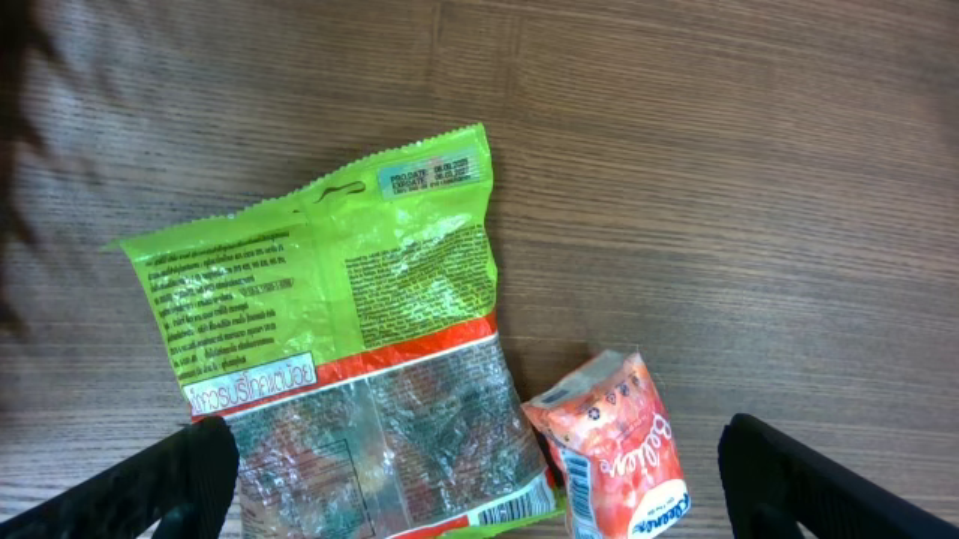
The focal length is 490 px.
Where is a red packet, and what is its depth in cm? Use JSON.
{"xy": [601, 418], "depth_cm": 18.4}
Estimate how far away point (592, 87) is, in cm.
23.0
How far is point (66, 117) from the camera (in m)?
0.193
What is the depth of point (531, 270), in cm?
22.6
